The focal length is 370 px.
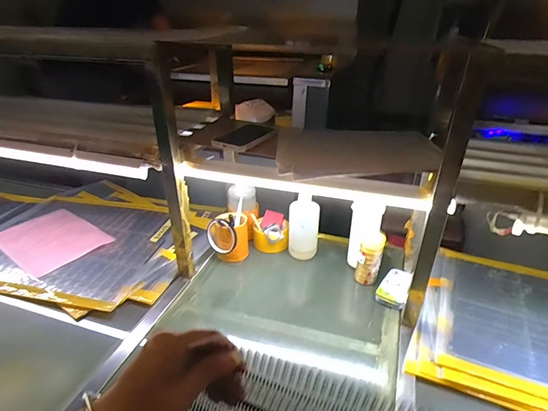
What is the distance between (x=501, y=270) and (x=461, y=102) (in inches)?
21.12

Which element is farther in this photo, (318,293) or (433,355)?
(318,293)

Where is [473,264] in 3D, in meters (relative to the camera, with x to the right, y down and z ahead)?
(0.487, 0.145, 0.901)

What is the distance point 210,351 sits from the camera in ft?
0.970

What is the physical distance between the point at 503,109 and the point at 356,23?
0.913 meters

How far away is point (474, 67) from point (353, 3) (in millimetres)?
1715

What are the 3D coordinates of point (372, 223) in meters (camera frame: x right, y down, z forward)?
(0.229, 0.042, 0.859)

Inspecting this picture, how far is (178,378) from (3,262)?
29.31 inches

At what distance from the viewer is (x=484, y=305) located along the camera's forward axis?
786 mm

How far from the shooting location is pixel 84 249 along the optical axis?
2.901ft

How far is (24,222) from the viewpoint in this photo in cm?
95.0

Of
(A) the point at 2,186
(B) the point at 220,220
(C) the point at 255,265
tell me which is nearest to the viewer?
(B) the point at 220,220

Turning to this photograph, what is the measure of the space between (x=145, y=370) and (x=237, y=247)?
0.600 meters

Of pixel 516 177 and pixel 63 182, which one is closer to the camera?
pixel 516 177

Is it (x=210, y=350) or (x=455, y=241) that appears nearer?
(x=210, y=350)

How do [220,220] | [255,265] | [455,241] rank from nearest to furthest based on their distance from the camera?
[220,220] → [255,265] → [455,241]

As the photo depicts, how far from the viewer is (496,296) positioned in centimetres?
81.0

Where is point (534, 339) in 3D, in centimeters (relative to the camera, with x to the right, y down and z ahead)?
(50.1, 25.9, 70.1)

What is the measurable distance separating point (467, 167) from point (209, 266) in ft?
1.936

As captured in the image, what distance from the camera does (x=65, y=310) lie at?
70.4 centimetres

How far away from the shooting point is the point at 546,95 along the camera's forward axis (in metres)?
1.477

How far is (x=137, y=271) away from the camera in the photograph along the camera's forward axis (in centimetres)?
83.1

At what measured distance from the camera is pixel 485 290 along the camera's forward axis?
0.823m
